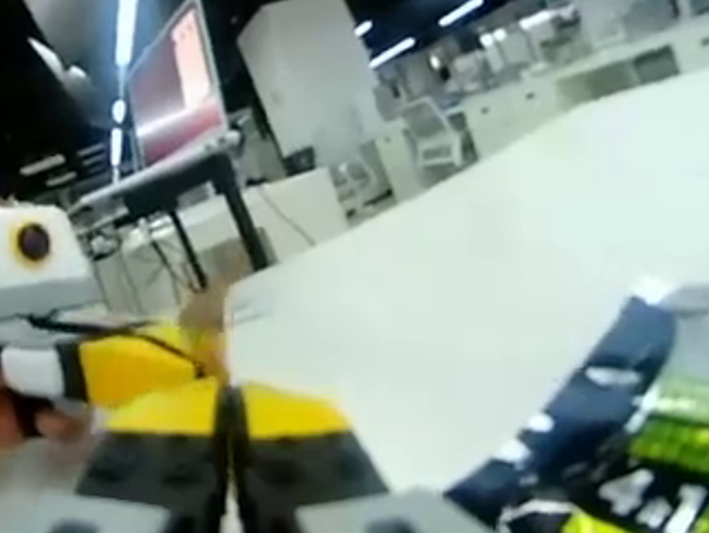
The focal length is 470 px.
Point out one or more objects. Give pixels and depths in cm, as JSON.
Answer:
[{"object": "worktop", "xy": [562, 236], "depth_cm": 32.5}]

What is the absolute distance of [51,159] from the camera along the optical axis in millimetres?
4392

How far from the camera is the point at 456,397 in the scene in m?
0.205

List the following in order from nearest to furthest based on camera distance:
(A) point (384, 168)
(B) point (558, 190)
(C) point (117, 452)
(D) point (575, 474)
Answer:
(C) point (117, 452) → (D) point (575, 474) → (B) point (558, 190) → (A) point (384, 168)

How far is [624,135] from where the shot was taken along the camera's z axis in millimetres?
519

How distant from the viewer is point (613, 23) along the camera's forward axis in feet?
12.826

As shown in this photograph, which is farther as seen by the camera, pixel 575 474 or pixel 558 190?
pixel 558 190

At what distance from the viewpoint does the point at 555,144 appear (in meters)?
0.656

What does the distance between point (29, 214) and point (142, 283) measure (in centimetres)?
172.2

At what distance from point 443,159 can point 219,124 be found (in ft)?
9.522

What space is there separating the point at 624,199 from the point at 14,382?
0.426 m

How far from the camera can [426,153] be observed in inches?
137.26

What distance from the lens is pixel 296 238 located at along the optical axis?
208.8cm

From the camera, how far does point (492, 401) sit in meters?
0.191

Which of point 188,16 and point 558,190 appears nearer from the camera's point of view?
point 558,190

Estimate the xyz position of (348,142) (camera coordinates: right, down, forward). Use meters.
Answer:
(-0.035, -1.242, 4.570)

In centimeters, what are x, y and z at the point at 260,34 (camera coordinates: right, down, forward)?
(-90.5, -243.0, 435.5)
